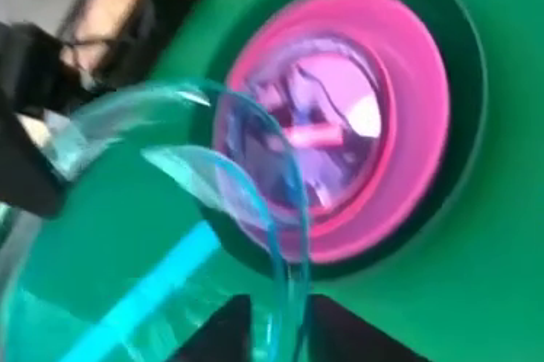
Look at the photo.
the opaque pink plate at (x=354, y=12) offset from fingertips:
right 71 mm, up 95 mm and forward 267 mm
